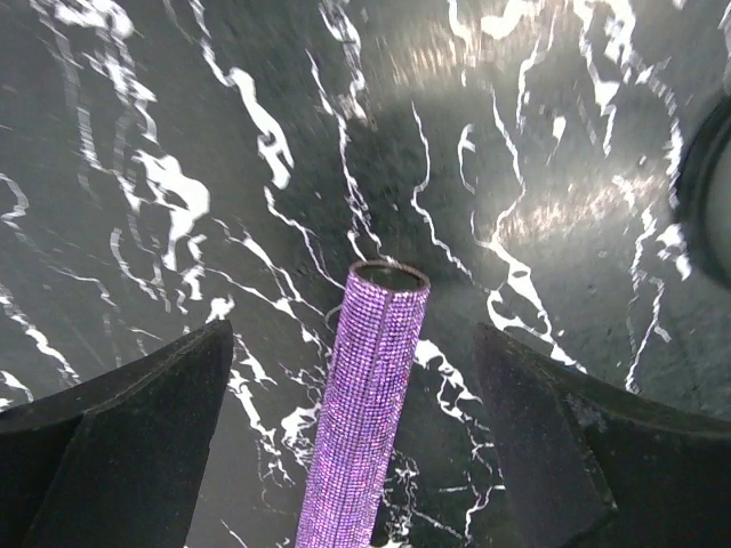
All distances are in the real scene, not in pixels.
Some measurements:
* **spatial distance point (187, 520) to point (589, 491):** 9.5 centimeters
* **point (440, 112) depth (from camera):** 18.9 centimeters
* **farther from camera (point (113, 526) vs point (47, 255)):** point (47, 255)
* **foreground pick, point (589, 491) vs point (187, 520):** point (589, 491)
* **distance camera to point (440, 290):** 21.7 centimeters
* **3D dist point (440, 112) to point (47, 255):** 21.3 centimeters
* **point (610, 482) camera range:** 7.1 centimeters
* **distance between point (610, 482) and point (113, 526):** 8.6 centimeters
